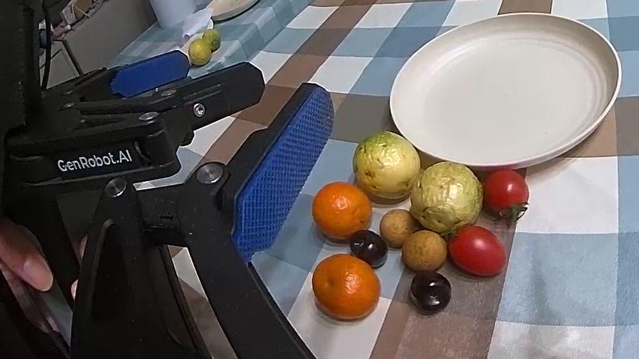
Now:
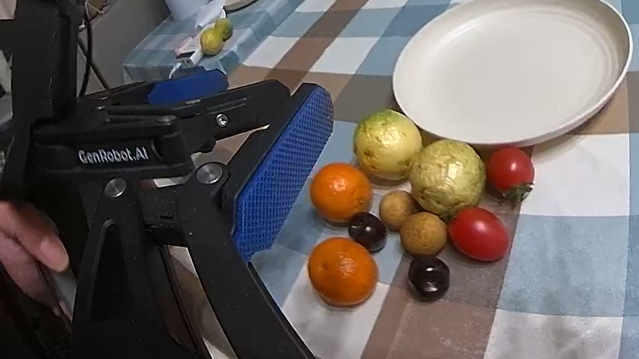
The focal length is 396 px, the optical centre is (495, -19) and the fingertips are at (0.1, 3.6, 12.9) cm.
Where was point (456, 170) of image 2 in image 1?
[457, 191]
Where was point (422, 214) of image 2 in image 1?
[423, 233]
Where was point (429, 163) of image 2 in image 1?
[431, 184]
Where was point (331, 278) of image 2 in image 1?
[336, 293]
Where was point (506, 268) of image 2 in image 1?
[503, 283]
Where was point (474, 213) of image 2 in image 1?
[473, 231]
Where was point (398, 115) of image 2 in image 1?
[397, 137]
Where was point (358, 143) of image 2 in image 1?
[358, 163]
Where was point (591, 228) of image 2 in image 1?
[582, 245]
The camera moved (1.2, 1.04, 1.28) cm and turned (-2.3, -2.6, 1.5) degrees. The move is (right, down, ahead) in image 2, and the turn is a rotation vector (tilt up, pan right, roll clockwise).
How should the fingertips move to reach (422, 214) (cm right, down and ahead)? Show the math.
In image 1: (423, 233)
Lens distortion: large, but it mostly cancels out here
With the camera's turn undone = (423, 233) rotated by (2.3, 2.6, -1.5) degrees = (449, 211)
Parallax in x = 449 − 422 = 27 px
Pixels from centre = 449 − 495 = -46 px
Depth = (focal length × move right − pixels from centre × move ahead) / parallax = (396 × 1.2 − (-46) × 1.28) / 27 = (475.2 − (-58.88)) / 27 = 534.08 / 27 = 19.8 cm
Right of the camera ≈ -4.3 cm
Down from the camera ≈ 13.6 cm
From the fingertips = (right, down, depth) − fingertips = (-4.3, 13.6, 19.8) − (0.1, 3.6, 12.9) = (-4.4, 10.0, 6.9) cm
Would the fingertips close on that exact spot? no
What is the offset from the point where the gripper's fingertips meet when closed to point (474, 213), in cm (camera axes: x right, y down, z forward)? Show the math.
In image 1: (473, 231)
Lens distortion: large, but it mostly cancels out here
With the camera's turn undone = (473, 231) rotated by (2.3, 2.6, -1.5) degrees = (497, 209)
Parallax in x = 497 − 474 = 23 px
Pixels from centre = 497 − 495 = 2 px
Depth = (focal length × move right − pixels from centre × move ahead) / parallax = (396 × 1.2 − 2 × 1.28) / 23 = (475.2 − 2.56) / 23 = 472.64 / 23 = 20.5 cm
Right of the camera ≈ -1.2 cm
Down from the camera ≈ 13.8 cm
From the fingertips = (right, down, depth) − fingertips = (-1.2, 13.8, 20.5) − (0.1, 3.6, 12.9) = (-1.3, 10.2, 7.6) cm
Would the fingertips close on that exact spot? no
